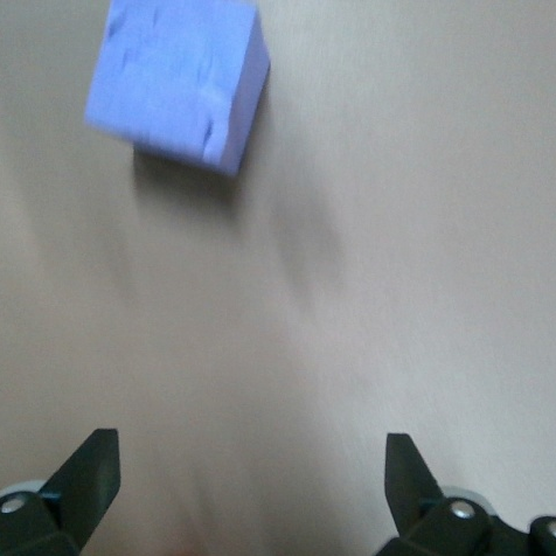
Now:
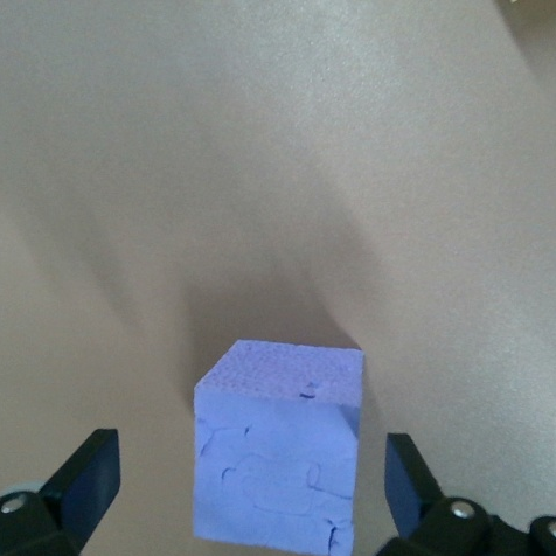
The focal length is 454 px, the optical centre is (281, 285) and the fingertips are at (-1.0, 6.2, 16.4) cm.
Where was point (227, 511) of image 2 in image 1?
[121, 93]
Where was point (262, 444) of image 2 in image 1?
[168, 28]
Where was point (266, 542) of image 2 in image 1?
[150, 129]
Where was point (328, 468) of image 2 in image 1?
[218, 54]
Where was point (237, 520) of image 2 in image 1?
[128, 103]
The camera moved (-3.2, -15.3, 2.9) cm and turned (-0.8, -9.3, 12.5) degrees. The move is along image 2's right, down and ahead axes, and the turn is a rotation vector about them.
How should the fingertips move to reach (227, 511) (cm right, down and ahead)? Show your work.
In image 1: (121, 93)
Lens distortion: small
Corrected for the turn = (121, 93) rotated by (0.8, 9.3, -12.5) degrees = (163, 125)
Disparity in y = 125 - 511 = -386 px
Pixels from centre = 125 - 285 = -160 px
Depth = (focal length * move down - pixels from centre * move ahead) / disparity = (454 * (-15.3) - (-160) * 2.9) / (-386) = (-6946.2 - (-464)) / (-386) = -6482.2 / (-386) = 16.8 cm
Right of the camera = (x - centre x) * depth / focal length = (227 - 281) * 16.8 / 454 = -2.0 cm
Down from the camera = (y - centre y) * depth / focal length = (511 - 285) * 16.8 / 454 = 8.4 cm
Offset = (right, down, depth) - fingertips = (-2.0, 8.4, 16.8) - (-1.0, 6.2, 16.4) = (-1.0, 2.2, 0.4) cm
Would closing now pinch that exact spot? no
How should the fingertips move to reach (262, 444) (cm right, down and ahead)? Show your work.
In image 1: (168, 28)
Lens distortion: small
Corrected for the turn = (168, 28) rotated by (0.8, 9.3, -12.5) degrees = (191, 51)
Disparity in y = 51 - 444 = -393 px
Pixels from centre = 51 - 285 = -234 px
Depth = (focal length * move down - pixels from centre * move ahead) / disparity = (454 * (-15.3) - (-234) * 2.9) / (-393) = (-6946.2 - (-678.6)) / (-393) = -6267.6 / (-393) = 15.9 cm
Right of the camera = (x - centre x) * depth / focal length = (262 - 281) * 15.9 / 454 = -0.7 cm
Down from the camera = (y - centre y) * depth / focal length = (444 - 285) * 15.9 / 454 = 5.6 cm
Offset = (right, down, depth) - fingertips = (-0.7, 5.6, 15.9) - (-1.0, 6.2, 16.4) = (0.3, -0.6, -0.5) cm
Would closing now pinch that exact spot? yes
